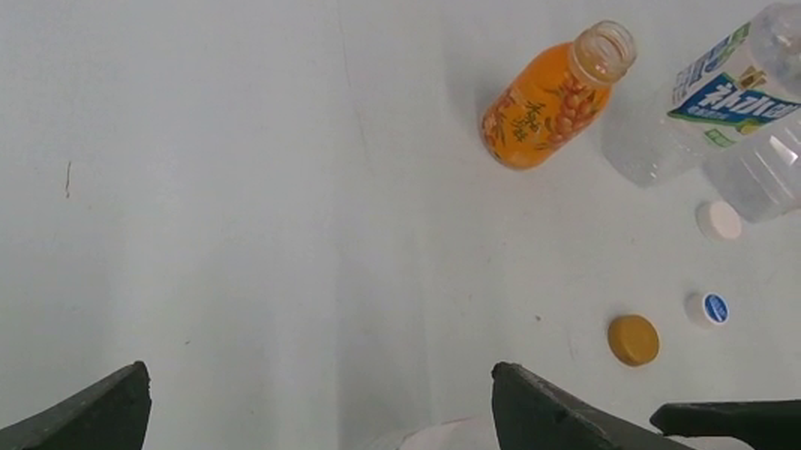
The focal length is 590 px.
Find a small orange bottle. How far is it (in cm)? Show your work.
Position in the image: (558, 95)
Edge pixels: (531, 63), (590, 122)
Size in the image = sqrt((590 - 531)^2 + (122 - 63)^2) = 83 px
Actual size: about 6.0 cm
Distance from the camera = focal length * actual size / size in the image = 590 * 6.0 / 83 = 42.7 cm
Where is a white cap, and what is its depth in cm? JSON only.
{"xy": [719, 222], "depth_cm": 52.8}
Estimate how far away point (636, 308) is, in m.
0.47
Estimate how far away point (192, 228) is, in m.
0.37
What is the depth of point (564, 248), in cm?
46.9
